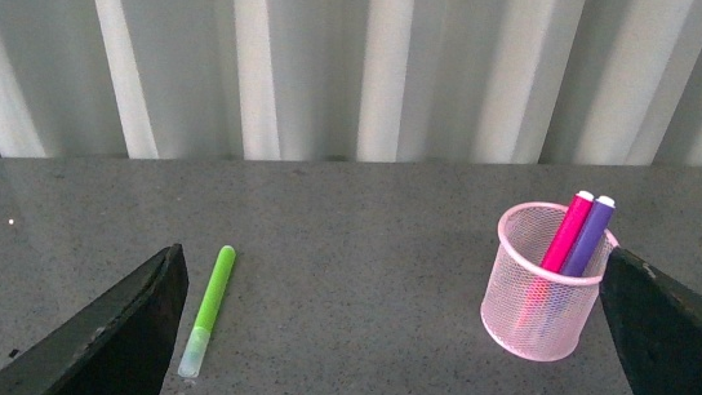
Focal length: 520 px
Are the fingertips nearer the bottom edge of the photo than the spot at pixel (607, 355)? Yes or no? no
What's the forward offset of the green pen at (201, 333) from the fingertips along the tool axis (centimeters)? about 20.7 centimeters
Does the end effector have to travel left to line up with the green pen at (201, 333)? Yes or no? yes
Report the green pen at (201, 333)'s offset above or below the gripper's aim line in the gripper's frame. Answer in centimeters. 25.3 centimeters down
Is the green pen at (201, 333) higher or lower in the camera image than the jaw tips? lower
